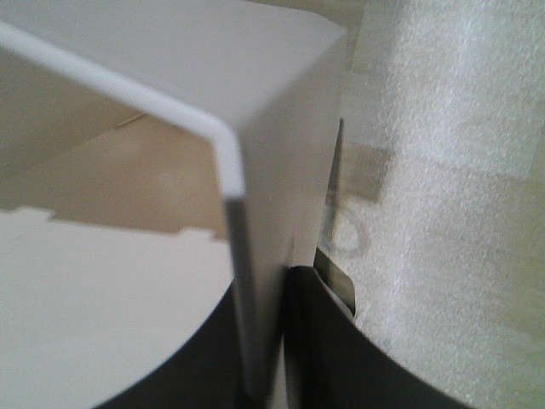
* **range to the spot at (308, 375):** 67 mm
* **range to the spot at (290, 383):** 86 mm
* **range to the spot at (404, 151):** 685 mm
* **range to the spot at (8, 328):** 259 mm
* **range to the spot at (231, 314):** 87 mm
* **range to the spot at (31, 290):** 262 mm
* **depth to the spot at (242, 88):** 79 mm
